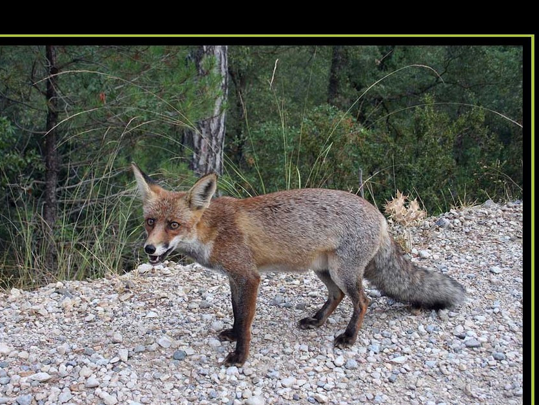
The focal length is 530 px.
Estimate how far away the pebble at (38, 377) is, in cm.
423.4
